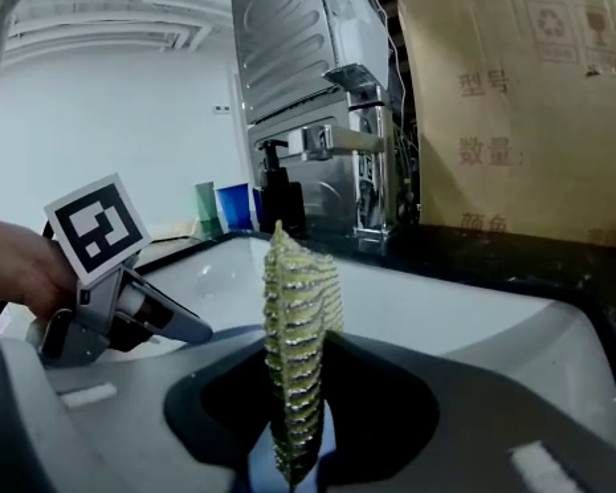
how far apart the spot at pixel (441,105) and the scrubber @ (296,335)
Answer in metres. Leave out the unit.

0.269

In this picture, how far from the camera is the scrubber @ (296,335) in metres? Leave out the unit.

0.077

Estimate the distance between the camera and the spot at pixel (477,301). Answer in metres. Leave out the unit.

0.137

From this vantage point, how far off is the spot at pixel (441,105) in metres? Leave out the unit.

0.172

